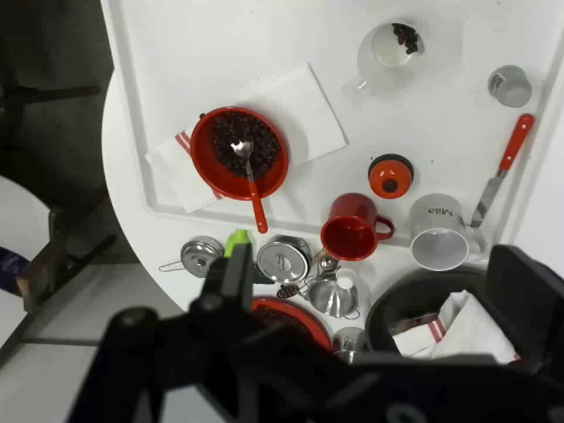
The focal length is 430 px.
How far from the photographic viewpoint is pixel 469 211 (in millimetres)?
698

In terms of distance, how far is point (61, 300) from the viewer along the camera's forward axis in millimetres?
2007

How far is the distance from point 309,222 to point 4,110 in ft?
3.435

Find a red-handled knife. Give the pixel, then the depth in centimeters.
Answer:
(515, 141), 61.7 centimeters

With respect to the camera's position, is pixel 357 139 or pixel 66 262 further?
pixel 66 262

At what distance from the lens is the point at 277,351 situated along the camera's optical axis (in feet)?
0.298

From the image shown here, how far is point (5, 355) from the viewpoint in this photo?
164.2 cm

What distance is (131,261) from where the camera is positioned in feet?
7.161

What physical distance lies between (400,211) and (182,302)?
0.563 m

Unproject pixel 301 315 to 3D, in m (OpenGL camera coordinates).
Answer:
(0.040, -0.220, -0.911)

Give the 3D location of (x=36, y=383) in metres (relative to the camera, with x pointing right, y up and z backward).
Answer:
(-0.898, -0.629, -1.585)

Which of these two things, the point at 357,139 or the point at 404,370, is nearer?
the point at 404,370

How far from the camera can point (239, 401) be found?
0.104 m

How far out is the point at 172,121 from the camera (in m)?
0.742

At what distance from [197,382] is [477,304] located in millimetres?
769

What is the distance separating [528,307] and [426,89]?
531mm

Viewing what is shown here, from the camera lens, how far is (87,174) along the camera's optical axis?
1.948 m

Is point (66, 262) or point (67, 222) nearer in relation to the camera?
point (67, 222)
